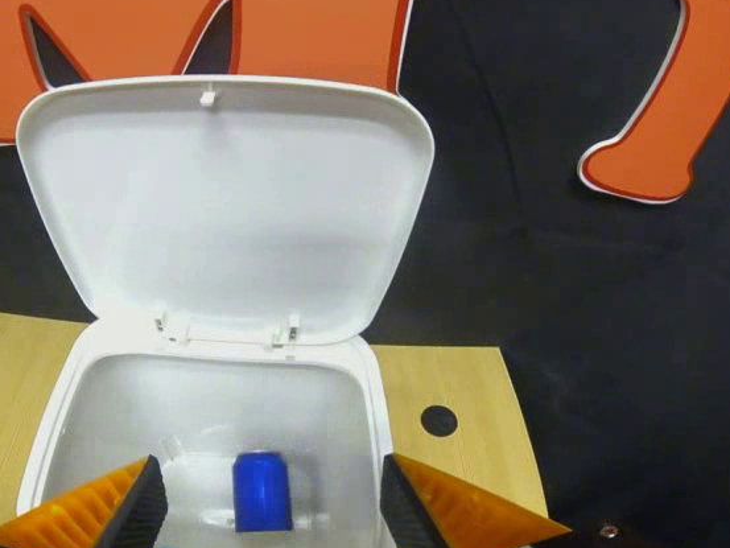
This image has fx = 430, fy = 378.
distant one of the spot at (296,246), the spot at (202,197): The spot at (296,246).
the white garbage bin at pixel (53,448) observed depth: 18.0 cm.
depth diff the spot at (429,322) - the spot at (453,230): 19.8 cm.
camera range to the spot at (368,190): 19.6 cm.
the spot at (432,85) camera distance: 25.6 cm.
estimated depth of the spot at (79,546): 6.5 cm.
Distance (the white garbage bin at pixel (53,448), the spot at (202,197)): 19.2 cm.
